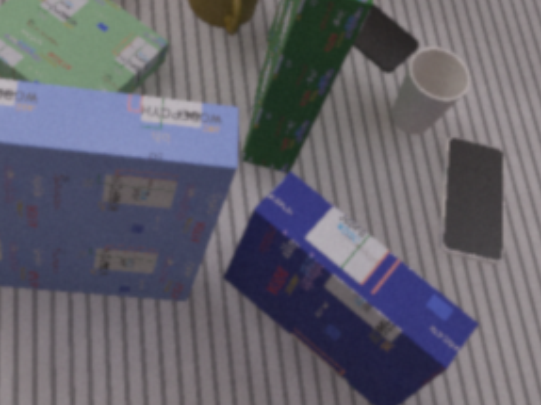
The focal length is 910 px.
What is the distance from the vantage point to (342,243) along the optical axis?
823 millimetres

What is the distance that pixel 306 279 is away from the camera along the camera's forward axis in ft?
2.77

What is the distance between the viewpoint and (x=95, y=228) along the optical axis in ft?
2.58

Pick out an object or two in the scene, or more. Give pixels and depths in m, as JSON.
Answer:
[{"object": "box", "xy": [66, 38], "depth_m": 1.010}]

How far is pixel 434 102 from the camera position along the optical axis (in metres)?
1.02

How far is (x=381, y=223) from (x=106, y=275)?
0.33 meters

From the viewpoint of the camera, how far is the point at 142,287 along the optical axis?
35.66 inches

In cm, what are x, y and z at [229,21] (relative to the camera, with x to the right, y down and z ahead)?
(-5.0, -21.7, 108.8)

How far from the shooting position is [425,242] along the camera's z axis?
103.7 cm

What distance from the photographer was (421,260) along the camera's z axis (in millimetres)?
1025

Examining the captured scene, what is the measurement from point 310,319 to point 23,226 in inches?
11.43

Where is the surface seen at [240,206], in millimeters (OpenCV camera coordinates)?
(-33, 4, 1006)

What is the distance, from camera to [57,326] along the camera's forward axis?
900mm
